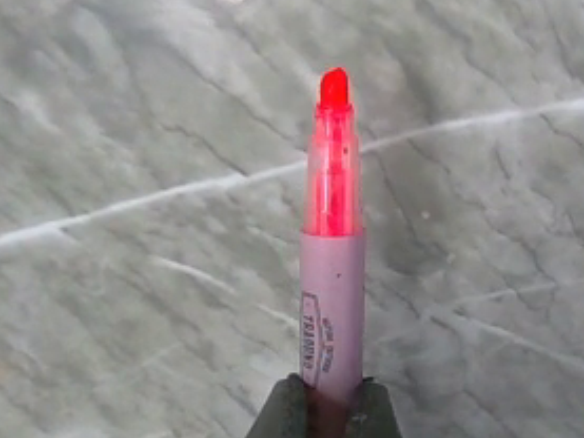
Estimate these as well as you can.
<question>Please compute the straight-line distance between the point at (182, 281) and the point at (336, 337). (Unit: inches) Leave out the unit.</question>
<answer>2.1</answer>
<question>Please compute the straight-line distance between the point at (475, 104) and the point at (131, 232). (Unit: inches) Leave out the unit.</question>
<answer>3.0</answer>
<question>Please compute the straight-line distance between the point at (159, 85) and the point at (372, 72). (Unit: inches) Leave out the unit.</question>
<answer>1.6</answer>
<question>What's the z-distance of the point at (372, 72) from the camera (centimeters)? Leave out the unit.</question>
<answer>15.3</answer>
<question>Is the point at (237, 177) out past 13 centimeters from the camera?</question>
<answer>yes</answer>
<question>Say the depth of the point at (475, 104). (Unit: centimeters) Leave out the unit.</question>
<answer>14.9</answer>
